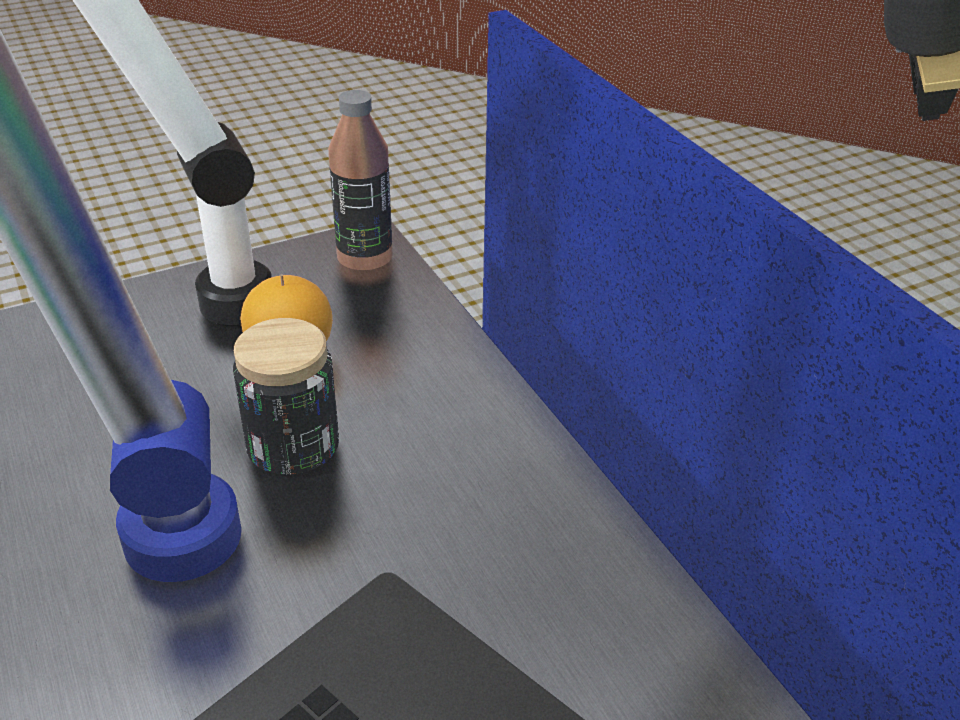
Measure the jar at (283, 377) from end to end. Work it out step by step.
Physical size ≈ 12.2 cm
Edge pixels: (276, 318), (295, 473)
Apparent size = sqrt((295 - 276)^2 + (473 - 318)^2) = 156 px
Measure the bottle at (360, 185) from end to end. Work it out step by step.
Physical size ≈ 17.8 cm
Edge pixels: (353, 90), (367, 269)
Apparent size = sqrt((367 - 353)^2 + (269 - 90)^2) = 180 px
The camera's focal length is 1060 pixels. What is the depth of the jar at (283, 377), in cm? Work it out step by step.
Depth = focal length * physical size / apparent size = 1060 * 12.2 / 156 = 82.9 cm
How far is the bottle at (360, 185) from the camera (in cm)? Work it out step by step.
Depth = focal length * physical size / apparent size = 1060 * 17.8 / 180 = 104.8 cm
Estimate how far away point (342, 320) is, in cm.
100.1
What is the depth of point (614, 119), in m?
0.923
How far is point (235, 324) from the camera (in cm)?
98.6
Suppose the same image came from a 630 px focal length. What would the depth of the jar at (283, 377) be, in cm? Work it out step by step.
Depth = focal length * physical size / apparent size = 630 * 12.2 / 156 = 49.3 cm
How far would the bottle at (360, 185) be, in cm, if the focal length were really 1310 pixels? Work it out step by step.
Depth = focal length * physical size / apparent size = 1310 * 17.8 / 180 = 129.5 cm
